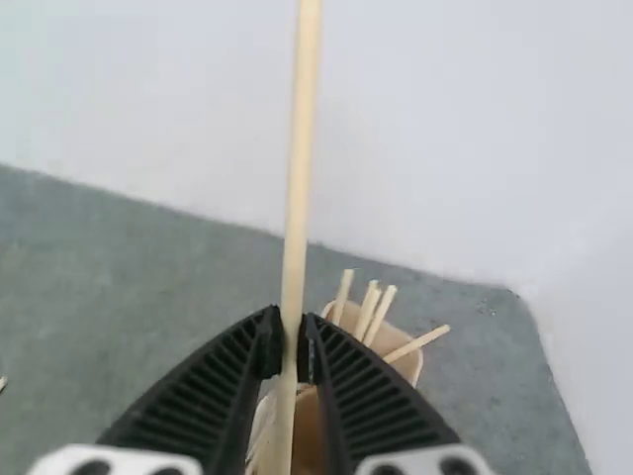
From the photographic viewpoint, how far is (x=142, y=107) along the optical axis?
0.47m

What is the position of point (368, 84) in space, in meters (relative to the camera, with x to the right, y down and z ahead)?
(0.058, -0.149, 0.453)

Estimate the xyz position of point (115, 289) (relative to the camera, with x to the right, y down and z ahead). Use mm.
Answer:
(-181, 52, 416)

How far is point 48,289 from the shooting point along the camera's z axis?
1.299 ft

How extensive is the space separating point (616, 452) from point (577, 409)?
2.46 inches

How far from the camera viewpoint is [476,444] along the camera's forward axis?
439 mm

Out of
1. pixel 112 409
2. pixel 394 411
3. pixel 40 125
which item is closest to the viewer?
pixel 394 411

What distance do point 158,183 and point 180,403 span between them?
488mm

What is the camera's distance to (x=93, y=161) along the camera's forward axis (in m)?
0.52

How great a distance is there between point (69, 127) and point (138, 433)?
1.619ft

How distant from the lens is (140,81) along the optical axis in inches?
17.74

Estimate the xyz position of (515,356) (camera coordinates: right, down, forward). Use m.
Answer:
(0.241, 0.146, 0.532)

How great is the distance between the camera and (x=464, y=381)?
0.48m

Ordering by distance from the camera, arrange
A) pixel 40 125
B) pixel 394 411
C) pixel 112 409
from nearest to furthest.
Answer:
pixel 394 411
pixel 112 409
pixel 40 125

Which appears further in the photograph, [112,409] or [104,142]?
[104,142]

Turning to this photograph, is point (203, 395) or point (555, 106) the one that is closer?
point (203, 395)

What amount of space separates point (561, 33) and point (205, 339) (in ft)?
1.41

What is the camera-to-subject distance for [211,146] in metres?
0.51

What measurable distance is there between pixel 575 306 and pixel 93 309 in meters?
0.56

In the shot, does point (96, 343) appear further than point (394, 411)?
Yes

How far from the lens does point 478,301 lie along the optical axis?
574 mm

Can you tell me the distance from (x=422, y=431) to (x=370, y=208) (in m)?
0.49

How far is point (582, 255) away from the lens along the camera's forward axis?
57.9 cm
